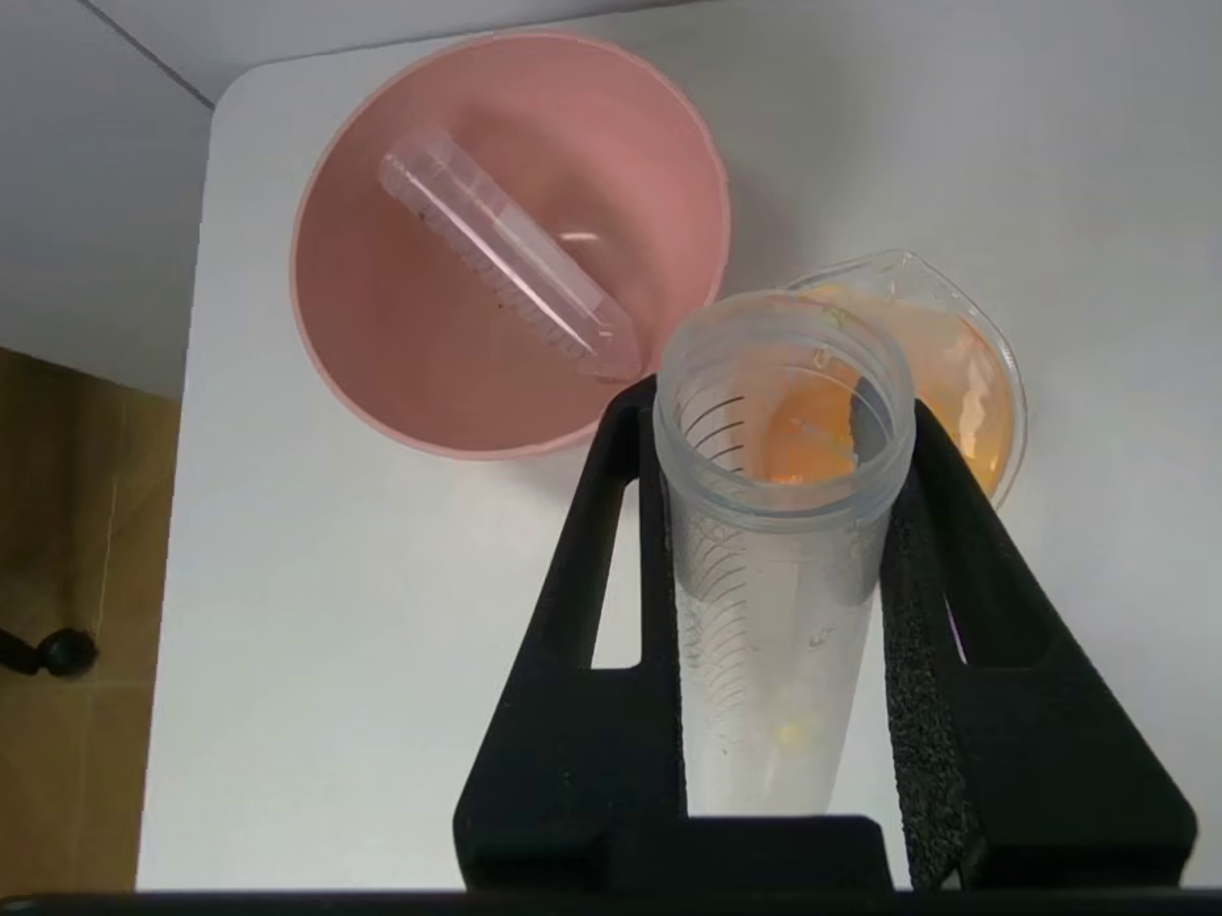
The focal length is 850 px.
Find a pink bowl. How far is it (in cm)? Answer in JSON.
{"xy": [561, 110], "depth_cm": 31.4}
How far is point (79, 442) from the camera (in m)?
1.312
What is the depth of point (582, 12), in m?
0.376
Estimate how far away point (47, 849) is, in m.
1.188
